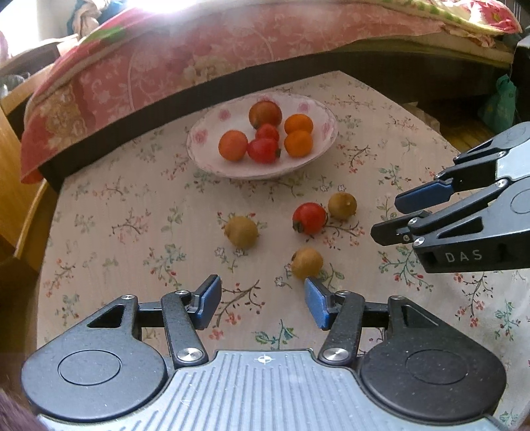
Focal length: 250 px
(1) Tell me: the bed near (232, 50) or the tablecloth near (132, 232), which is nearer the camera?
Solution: tablecloth
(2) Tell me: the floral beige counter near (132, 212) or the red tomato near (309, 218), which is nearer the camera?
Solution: red tomato
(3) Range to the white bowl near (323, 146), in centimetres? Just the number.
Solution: 25.4
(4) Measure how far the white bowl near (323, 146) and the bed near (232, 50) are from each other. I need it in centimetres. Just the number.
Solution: 24.3
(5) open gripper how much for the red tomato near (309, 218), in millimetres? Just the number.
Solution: 30
